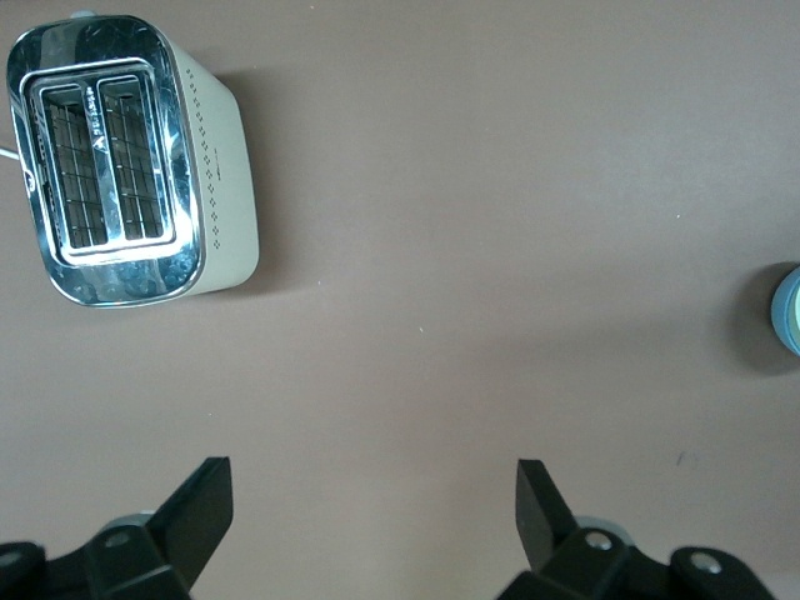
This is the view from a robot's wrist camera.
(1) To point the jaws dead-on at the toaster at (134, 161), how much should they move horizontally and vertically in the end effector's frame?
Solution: 24.6 cm to the left and 17.2 cm up
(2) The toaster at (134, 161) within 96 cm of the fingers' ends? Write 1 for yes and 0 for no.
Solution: 1
